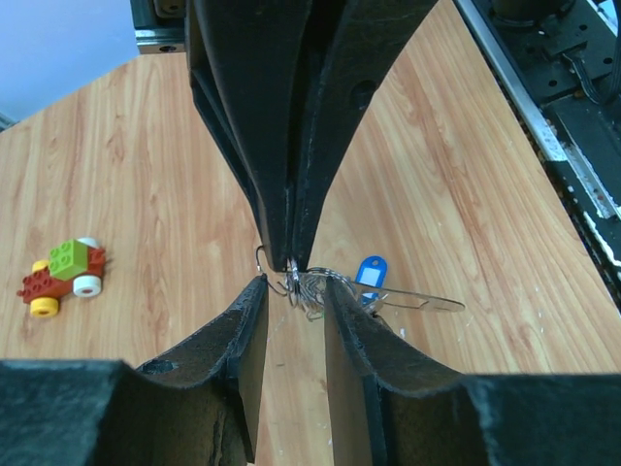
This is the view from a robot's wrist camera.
What distance is there between the blue tag at column 371, row 275 and point column 299, row 431?
a: 0.13 m b: 0.48 m c: 0.91 m d: 0.25 m
Answer: a
Estimate how far from the lens the blue tag at column 371, row 275 is.
a: 0.32 m b: 0.16 m c: 0.08 m
Answer: a
Tell which is farther away: point column 587, row 367 or point column 218, row 327.
a: point column 218, row 327 b: point column 587, row 367
Answer: b
